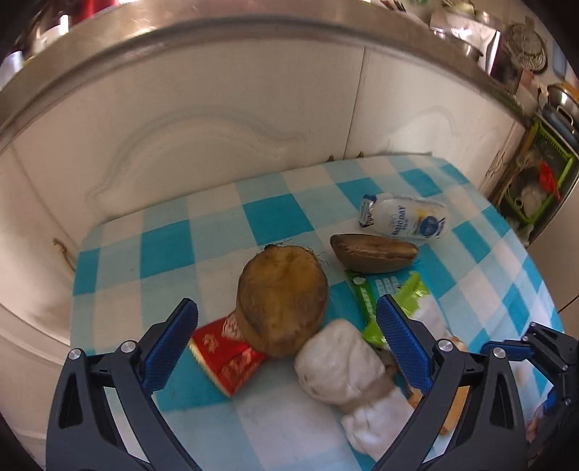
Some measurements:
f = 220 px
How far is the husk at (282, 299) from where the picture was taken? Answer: 13.1 cm
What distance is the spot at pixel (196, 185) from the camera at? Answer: 23.7 cm
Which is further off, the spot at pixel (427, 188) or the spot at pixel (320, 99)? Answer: the spot at pixel (427, 188)
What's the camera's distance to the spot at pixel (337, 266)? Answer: 18.4 cm
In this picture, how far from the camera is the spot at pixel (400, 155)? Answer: 31.7 cm
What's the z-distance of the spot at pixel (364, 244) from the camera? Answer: 16.2 cm
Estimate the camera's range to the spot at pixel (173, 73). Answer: 13.5 cm
